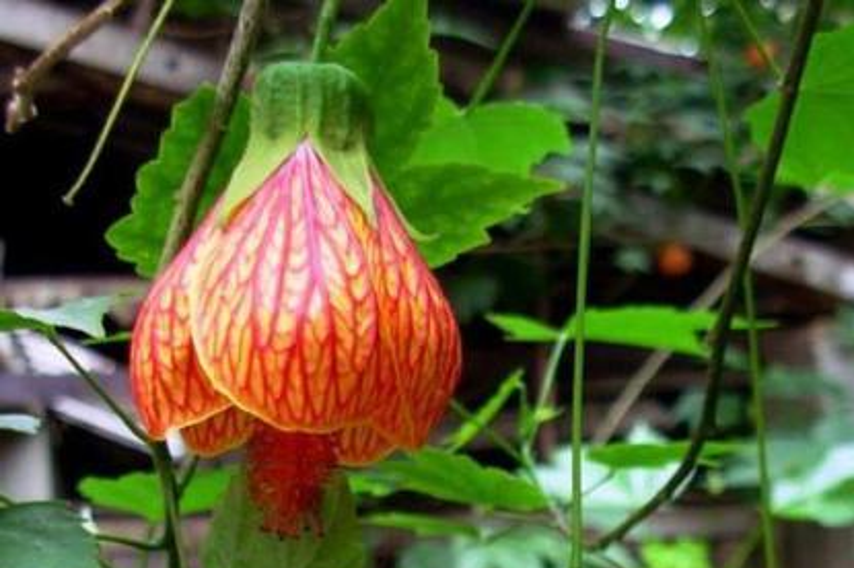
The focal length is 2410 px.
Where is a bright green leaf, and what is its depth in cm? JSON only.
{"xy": [624, 328], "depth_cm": 45.0}
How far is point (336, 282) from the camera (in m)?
0.282
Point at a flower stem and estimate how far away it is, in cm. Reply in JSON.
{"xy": [750, 359], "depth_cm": 36.6}
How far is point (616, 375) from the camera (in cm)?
124.2
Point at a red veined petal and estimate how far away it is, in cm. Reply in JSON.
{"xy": [291, 301], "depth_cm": 27.9}
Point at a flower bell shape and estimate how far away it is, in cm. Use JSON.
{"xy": [297, 307], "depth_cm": 27.9}
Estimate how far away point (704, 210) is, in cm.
117.1
